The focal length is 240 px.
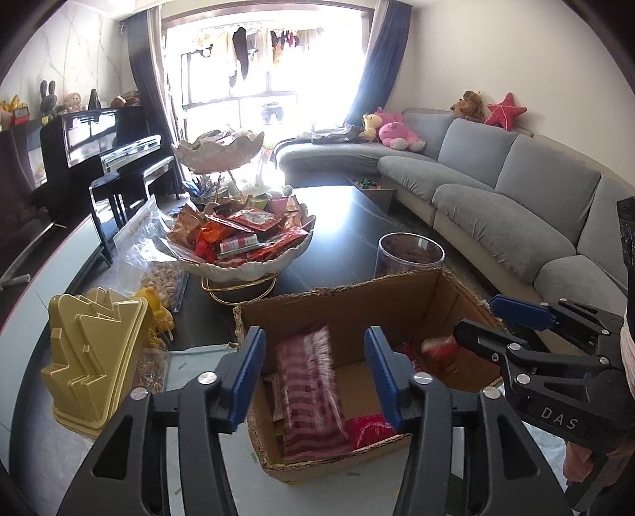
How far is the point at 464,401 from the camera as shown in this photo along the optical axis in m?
0.06

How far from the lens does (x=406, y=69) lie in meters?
1.93

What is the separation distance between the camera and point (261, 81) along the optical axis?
9.668ft

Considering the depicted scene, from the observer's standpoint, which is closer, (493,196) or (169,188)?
(493,196)

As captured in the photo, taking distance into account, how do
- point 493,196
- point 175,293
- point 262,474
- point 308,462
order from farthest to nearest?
1. point 493,196
2. point 175,293
3. point 262,474
4. point 308,462

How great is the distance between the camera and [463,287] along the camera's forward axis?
0.23 m

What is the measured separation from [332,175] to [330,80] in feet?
7.58

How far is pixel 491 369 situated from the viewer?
187mm

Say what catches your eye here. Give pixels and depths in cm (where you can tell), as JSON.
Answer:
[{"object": "dark red striped snack pack", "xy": [312, 397]}, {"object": "gold stepped container", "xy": [95, 357]}, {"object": "red-white pack", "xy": [439, 349]}, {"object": "cardboard box", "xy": [397, 302], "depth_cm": 26.4}, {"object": "clear round jar", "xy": [411, 254]}]

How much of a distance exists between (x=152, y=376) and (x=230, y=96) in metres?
4.13

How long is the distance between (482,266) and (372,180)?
1.12 m

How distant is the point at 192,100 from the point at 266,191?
3.76m

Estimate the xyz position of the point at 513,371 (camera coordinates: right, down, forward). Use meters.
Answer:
(0.094, 0.048, 0.079)

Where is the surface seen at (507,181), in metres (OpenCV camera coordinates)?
(1.213, -0.559, 1.100)

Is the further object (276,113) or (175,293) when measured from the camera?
(276,113)

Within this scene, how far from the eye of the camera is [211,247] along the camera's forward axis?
0.40 m

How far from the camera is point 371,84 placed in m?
2.00

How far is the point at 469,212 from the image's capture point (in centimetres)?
89.1
